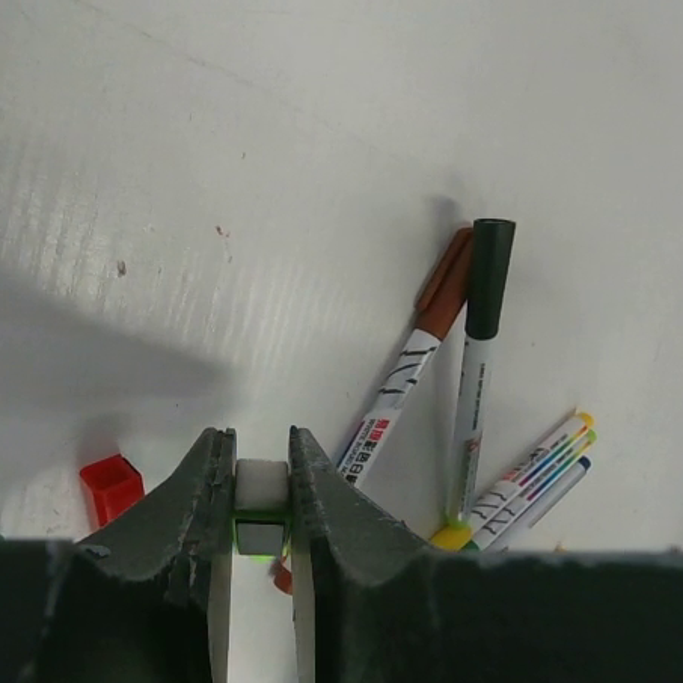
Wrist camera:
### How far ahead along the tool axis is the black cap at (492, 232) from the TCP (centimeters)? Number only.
6.6

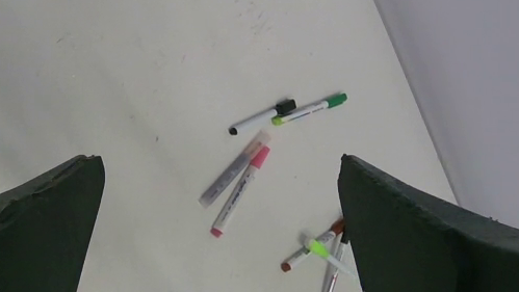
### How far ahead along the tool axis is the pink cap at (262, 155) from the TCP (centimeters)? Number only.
19.7

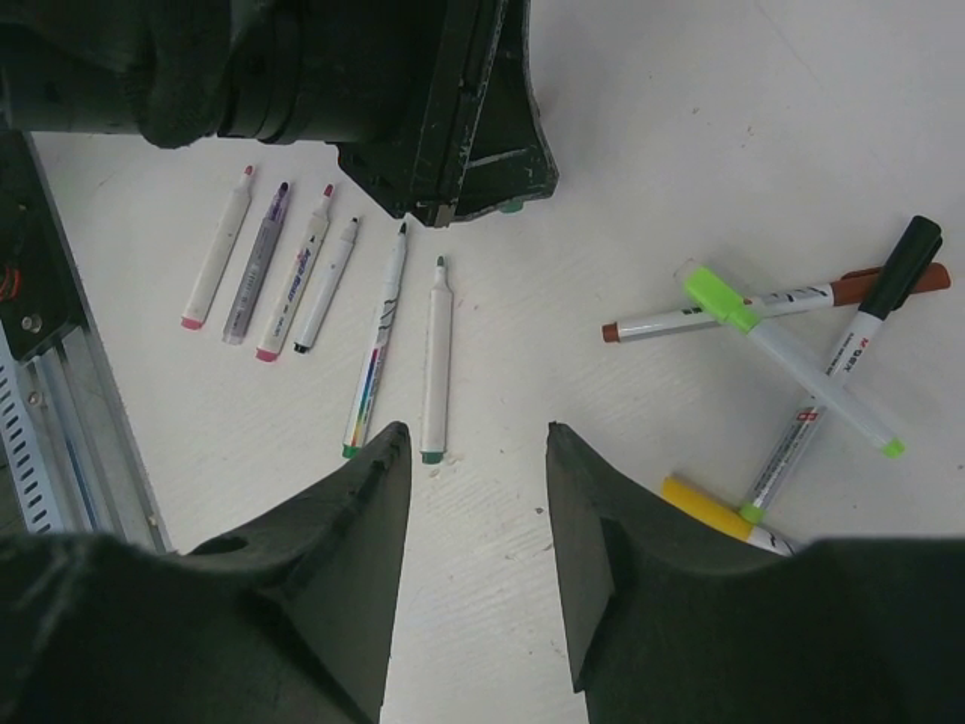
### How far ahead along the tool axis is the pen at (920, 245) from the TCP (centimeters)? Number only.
10.0

